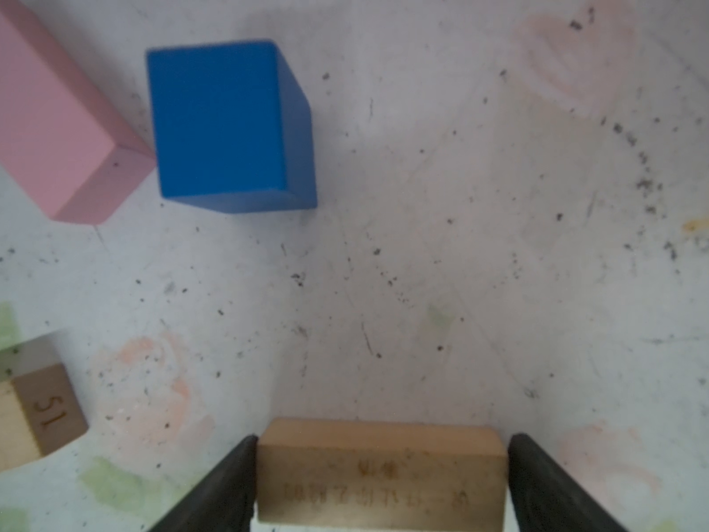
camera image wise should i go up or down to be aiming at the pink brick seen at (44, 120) up
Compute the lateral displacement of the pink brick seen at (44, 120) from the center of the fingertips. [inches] left by 3.7 inches
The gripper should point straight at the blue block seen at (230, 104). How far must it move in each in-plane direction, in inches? left by 1.3 inches, up by 3.6 inches
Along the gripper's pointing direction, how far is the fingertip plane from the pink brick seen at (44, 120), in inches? approx. 1.3 inches
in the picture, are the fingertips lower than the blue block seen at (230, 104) yes
